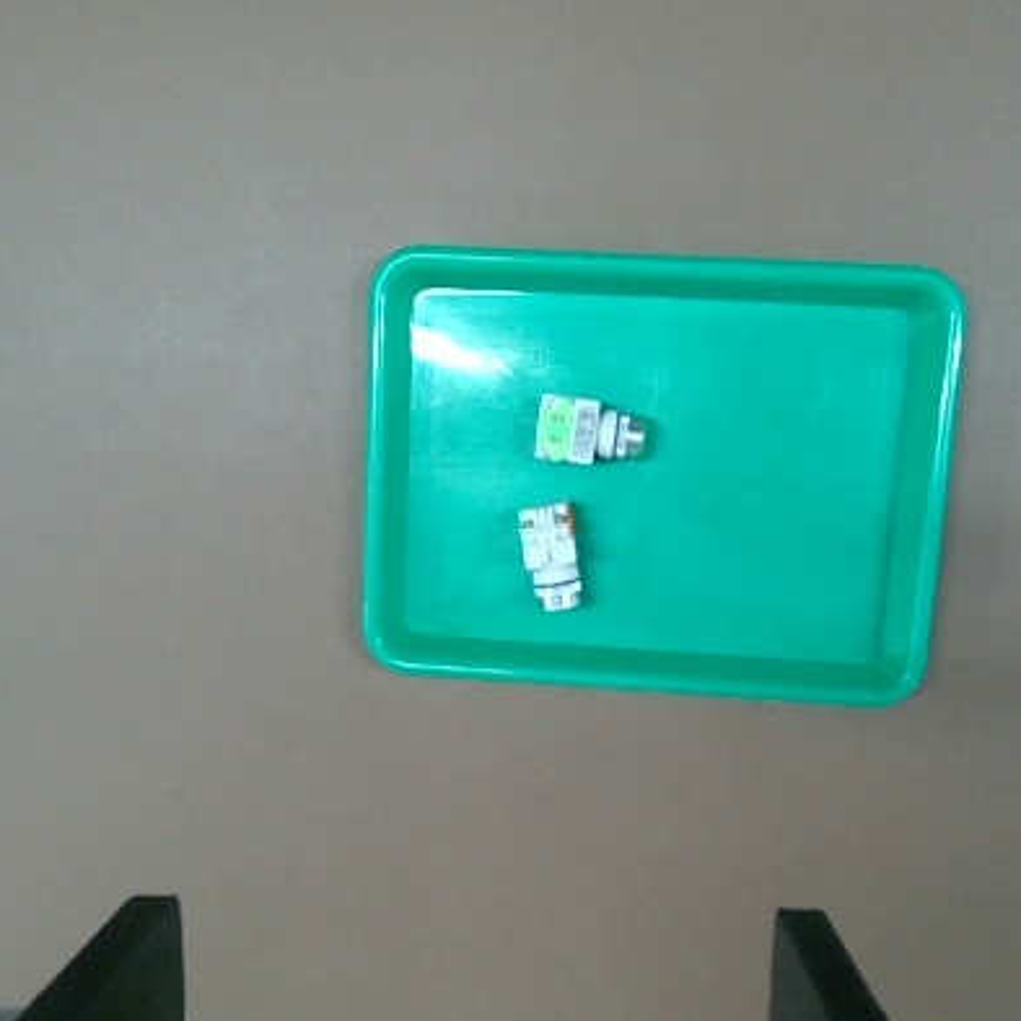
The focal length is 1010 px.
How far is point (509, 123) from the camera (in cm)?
58.1
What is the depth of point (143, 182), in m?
0.603
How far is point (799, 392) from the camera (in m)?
0.594
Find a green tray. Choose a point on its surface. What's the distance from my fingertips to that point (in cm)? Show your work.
Where the fingertips would meet: at (479, 966), depth: about 16.4 cm
Green tray: at (760, 550), depth: about 61.1 cm
Ahead = object depth - fingertip depth = 61.1 - 16.4 = 44.7 cm
Right of the fingertips: about 14.3 cm
Down from the fingertips: about -8.4 cm
Straight-line distance = sqrt(ahead^2 + right^2 + down^2) = sqrt(44.7^2 + 14.3^2 + (-8.4)^2) = 47.7 cm
